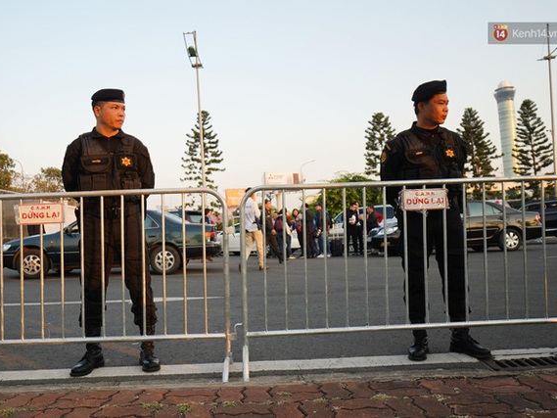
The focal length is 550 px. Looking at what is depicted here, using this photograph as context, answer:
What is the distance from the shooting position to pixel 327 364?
3868mm

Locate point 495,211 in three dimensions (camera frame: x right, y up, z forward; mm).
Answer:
(2132, -29, 5482)

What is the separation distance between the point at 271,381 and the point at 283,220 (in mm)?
1565

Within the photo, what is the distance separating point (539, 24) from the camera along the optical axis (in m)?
28.4

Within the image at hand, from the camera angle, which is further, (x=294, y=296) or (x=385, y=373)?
(x=294, y=296)

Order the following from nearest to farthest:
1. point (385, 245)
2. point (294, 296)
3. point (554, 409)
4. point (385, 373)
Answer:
point (554, 409) → point (385, 373) → point (385, 245) → point (294, 296)

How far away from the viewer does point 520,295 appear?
268 inches

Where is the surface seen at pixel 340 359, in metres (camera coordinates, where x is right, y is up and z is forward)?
(0.44, -1.08, 3.98)

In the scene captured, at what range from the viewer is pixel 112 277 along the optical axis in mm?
8870

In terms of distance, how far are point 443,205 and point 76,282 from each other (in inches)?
262

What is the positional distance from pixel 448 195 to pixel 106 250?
263 centimetres

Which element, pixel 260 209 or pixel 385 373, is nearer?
pixel 385 373

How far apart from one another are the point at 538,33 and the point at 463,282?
28952 millimetres

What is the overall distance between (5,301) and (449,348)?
6.34 m

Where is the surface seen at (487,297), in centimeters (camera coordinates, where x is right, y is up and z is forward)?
(157, -66, 421)

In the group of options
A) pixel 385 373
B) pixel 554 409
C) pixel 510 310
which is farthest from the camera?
pixel 510 310

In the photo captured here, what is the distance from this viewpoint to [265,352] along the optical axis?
14.2 ft

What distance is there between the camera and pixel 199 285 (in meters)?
8.98

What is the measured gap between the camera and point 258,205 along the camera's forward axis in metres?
5.27

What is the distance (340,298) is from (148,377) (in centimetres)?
381

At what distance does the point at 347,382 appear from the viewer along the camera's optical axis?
11.6 ft

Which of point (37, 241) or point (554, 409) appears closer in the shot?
point (554, 409)

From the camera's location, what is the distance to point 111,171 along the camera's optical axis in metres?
4.15
